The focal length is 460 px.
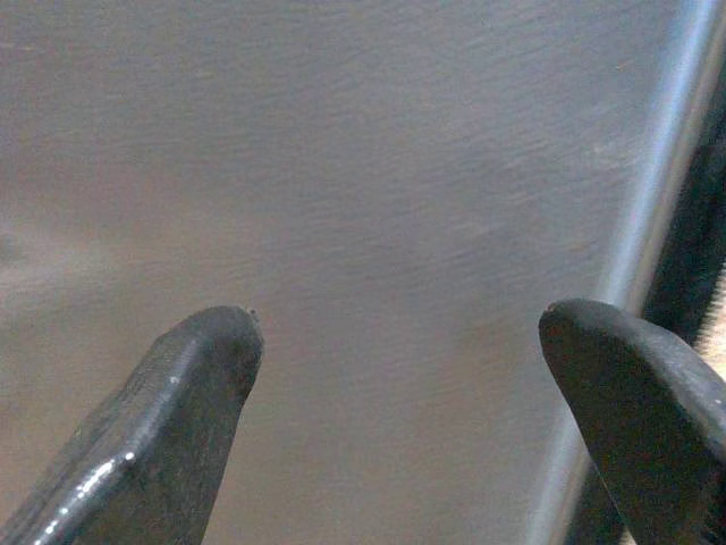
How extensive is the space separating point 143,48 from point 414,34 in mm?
78

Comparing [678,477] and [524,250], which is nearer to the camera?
[678,477]

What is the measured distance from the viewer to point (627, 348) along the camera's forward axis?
72 mm

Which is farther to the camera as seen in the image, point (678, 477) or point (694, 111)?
point (694, 111)

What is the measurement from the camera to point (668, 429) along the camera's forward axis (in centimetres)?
6.4

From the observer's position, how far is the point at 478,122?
0.112 m

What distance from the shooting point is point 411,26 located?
111 mm

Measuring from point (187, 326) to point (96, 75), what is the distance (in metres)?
0.104

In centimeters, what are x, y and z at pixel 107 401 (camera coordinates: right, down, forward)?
(-3.6, 1.7, 6.3)

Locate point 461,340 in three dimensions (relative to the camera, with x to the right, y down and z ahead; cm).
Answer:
(2.5, 1.7, 12.6)

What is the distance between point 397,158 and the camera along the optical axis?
0.389 ft

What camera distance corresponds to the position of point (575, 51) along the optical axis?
0.105m

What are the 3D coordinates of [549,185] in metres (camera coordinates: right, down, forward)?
(0.044, -0.022, 0.113)

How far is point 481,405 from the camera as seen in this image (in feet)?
0.419

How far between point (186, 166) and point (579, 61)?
10.7 cm

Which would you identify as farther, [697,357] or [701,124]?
[701,124]

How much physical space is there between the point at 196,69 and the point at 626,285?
12.8 cm

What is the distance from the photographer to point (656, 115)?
0.106 metres

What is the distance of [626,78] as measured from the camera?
10.4 cm

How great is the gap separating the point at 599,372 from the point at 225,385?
0.065 m

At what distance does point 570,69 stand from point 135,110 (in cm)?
11.9
